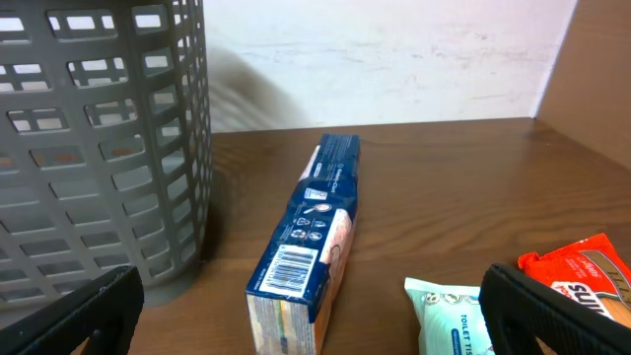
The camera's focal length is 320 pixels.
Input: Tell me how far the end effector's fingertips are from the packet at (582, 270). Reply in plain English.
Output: From the end effector fingertips to the packet at (582, 270) it is 293 millimetres.
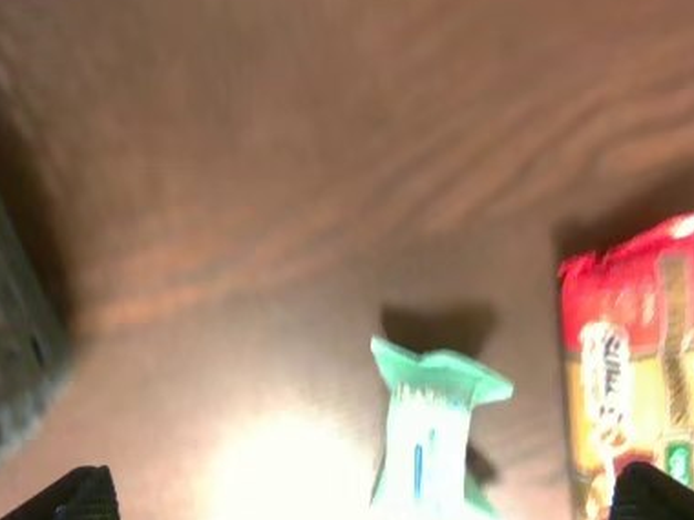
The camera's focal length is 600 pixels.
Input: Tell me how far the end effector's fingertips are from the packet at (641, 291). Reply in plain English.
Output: From the end effector fingertips to the packet at (641, 291) it is 274 millimetres.
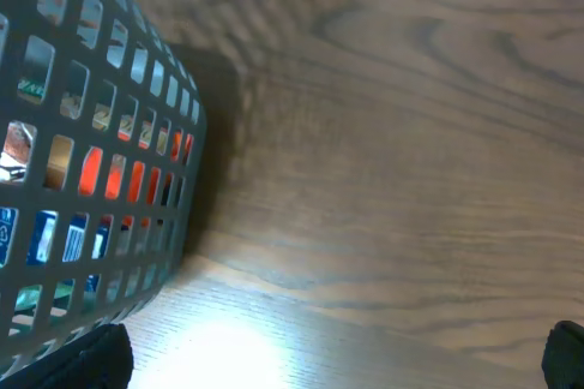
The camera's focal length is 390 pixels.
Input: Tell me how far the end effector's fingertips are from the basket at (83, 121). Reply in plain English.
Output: From the end effector fingertips to the basket it is 180 millimetres.
